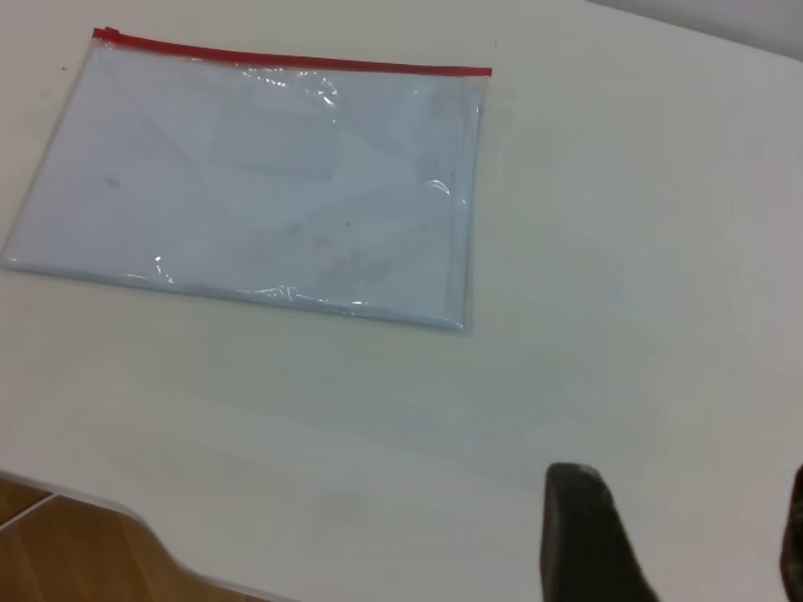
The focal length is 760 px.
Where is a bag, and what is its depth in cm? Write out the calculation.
Location: (251, 188)
Edge pixels: (45, 153), (471, 199)
Apparent size = √((471 − 45)² + (199 − 153)²) = 428 px
Real size ≈ 31.4 cm
Distance from the camera = focal length × real size ÷ apparent size = 760 × 31.4 ÷ 428 = 55.8 cm
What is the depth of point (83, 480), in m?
0.449
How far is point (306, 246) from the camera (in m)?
0.545
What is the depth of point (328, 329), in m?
0.514
